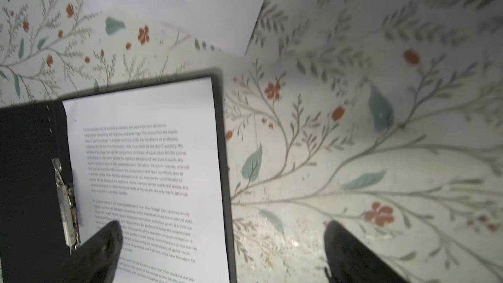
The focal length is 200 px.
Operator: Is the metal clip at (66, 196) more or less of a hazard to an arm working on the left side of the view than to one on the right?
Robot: More
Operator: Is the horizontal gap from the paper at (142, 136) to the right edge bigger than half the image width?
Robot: Yes
